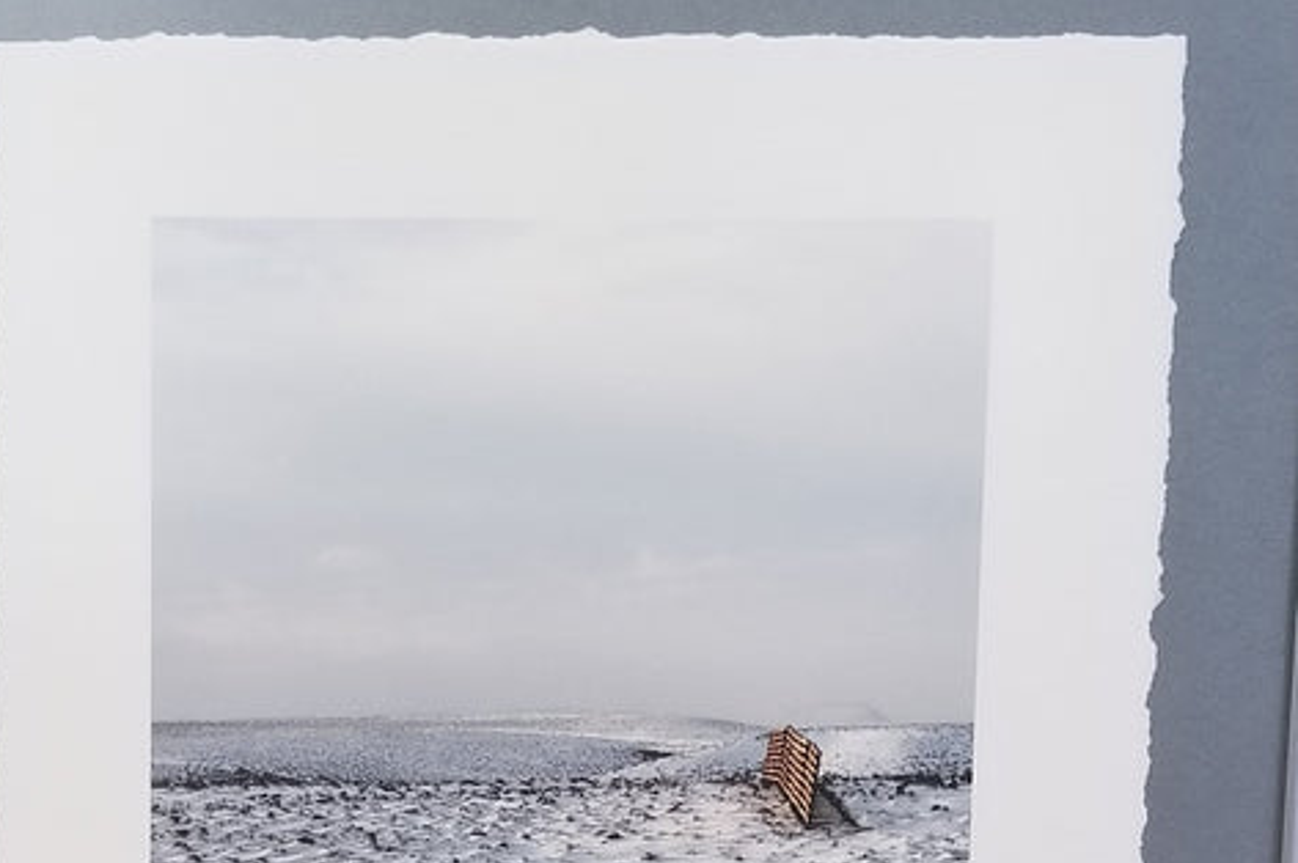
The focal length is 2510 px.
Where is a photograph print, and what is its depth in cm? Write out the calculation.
Pixel: (565, 556)
Opposite edges: (152, 548), (977, 564)
Span in the image = √((977 − 152)² + (564 − 548)²) = 825 px
True span ≈ 29.0 cm
Distance = focal length × true span / span in the image = 2510 × 29.0 / 825 = 88.2 cm
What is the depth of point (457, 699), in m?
0.887
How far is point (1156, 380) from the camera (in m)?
0.863
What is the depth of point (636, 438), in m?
0.879
